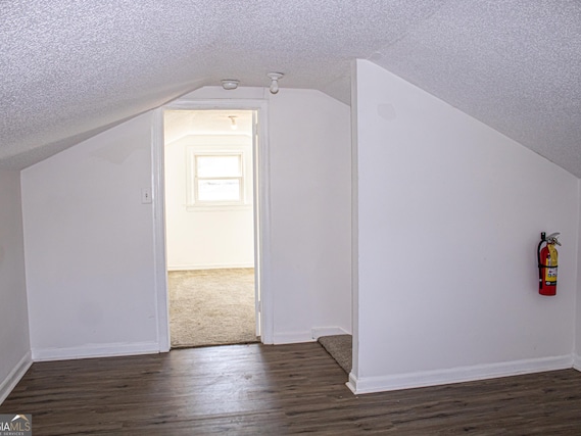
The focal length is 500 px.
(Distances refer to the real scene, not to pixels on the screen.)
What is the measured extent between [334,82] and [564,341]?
2.35 m

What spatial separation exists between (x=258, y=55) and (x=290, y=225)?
150 centimetres

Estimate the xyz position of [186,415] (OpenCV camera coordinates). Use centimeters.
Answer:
(-57, 108, 273)

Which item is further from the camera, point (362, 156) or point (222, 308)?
point (222, 308)

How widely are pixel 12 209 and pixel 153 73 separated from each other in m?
1.67

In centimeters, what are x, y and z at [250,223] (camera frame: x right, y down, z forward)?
(-59, 7, 733)

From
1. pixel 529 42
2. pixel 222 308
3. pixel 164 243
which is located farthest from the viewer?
pixel 222 308

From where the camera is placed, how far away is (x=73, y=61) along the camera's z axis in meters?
1.61

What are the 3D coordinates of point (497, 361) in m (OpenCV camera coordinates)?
(1.34, 0.93, 3.20)

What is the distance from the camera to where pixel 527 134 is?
290 cm

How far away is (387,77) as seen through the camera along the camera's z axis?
2.91m

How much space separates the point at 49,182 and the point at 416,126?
8.37ft

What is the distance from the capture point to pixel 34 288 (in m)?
3.56

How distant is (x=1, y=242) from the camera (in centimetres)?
301

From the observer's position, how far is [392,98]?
9.61ft

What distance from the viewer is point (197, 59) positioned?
252 cm

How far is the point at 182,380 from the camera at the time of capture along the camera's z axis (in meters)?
3.21

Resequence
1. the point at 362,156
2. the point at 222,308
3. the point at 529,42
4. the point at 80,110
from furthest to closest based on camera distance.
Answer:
the point at 222,308
the point at 362,156
the point at 80,110
the point at 529,42

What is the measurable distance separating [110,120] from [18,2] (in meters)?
2.13

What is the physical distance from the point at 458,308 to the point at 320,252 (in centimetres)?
122

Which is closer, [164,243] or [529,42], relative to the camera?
[529,42]

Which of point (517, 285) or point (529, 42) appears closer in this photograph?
point (529, 42)

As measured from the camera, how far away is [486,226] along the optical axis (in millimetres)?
3109
